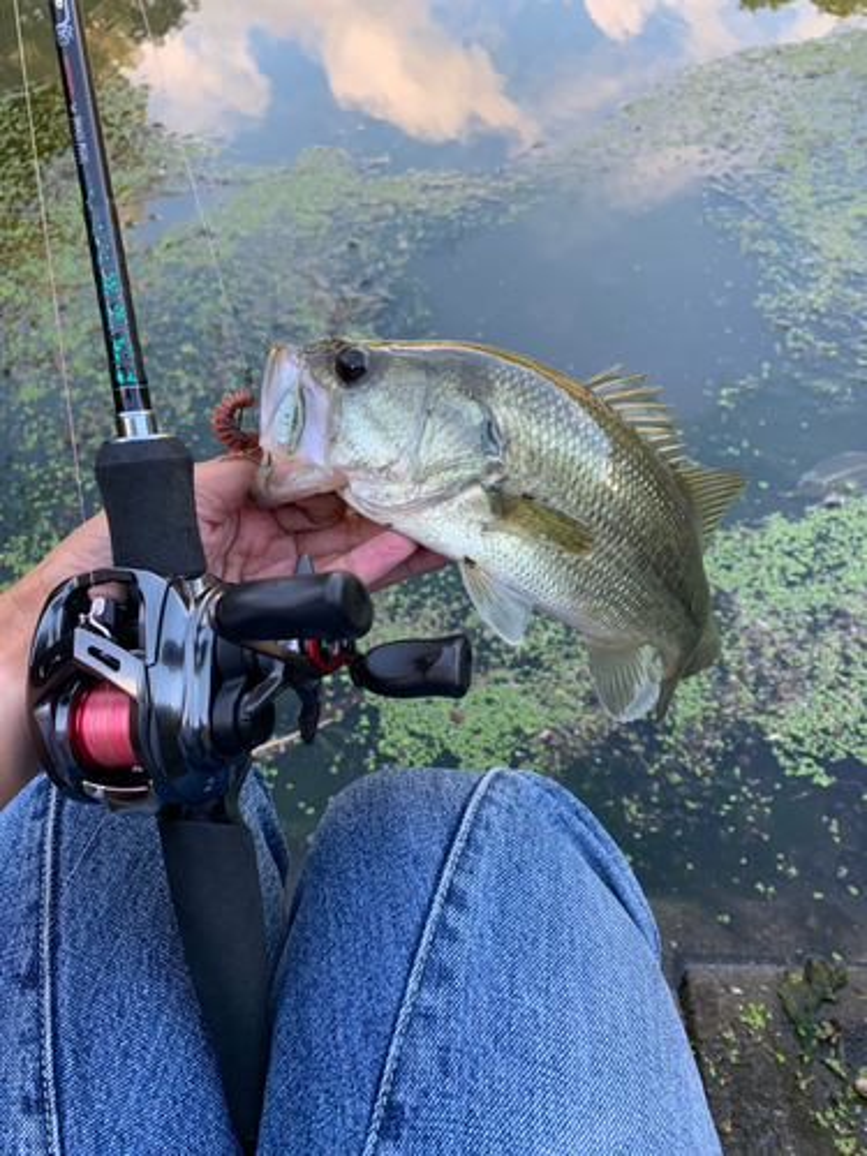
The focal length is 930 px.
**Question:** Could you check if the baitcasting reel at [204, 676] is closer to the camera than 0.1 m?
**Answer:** no

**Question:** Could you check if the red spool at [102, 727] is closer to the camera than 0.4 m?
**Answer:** yes

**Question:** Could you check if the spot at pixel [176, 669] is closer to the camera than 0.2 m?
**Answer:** no

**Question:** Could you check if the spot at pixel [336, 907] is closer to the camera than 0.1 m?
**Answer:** no

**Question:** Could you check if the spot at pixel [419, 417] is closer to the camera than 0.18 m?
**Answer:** no

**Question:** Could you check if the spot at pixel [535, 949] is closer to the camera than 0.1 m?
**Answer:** no

